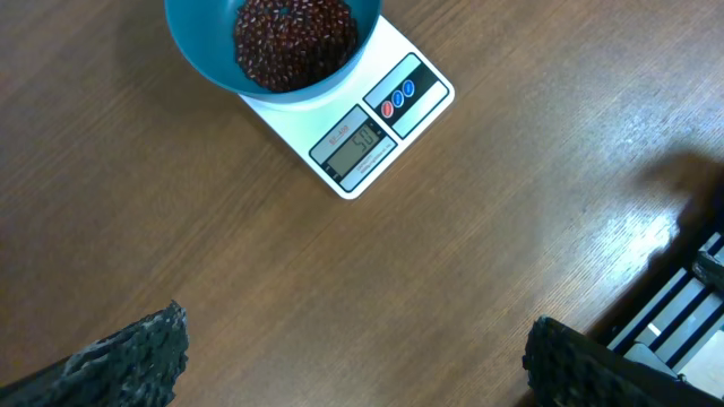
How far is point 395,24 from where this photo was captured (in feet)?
1.246

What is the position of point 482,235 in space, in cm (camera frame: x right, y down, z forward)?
(11.7, 3.1, 36.0)

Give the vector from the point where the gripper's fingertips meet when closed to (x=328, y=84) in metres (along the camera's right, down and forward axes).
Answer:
(-0.026, -0.127, 0.190)

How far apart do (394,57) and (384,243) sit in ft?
0.594

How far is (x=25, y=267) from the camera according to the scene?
0.368 m

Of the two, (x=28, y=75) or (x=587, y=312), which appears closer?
(x=587, y=312)

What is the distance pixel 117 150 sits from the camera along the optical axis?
376 millimetres

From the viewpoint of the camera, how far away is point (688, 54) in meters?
0.370

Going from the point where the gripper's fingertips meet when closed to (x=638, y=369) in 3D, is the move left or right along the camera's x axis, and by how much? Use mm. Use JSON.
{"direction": "right", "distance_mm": 52}

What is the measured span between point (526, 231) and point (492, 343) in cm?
11.3

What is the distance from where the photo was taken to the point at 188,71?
381 mm

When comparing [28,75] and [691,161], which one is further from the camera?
[28,75]

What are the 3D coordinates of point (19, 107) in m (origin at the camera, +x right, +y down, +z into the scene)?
(-0.361, -0.101, 0.383)

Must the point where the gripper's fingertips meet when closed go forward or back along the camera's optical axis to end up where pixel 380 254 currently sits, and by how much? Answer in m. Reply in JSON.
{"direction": "forward", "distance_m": 0.265}

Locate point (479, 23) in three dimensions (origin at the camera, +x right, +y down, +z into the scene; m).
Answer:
(0.120, -0.188, 0.378)

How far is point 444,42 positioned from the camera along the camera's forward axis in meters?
0.377

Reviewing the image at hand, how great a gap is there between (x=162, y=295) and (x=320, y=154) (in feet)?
0.692

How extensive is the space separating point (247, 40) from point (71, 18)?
0.217m

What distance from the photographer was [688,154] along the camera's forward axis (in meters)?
0.362

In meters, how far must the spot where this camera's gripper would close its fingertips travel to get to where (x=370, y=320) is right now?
0.272

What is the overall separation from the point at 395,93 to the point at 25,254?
16.00 inches

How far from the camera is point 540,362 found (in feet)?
0.306

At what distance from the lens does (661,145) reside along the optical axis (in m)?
0.363

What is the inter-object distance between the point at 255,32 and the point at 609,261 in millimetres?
403
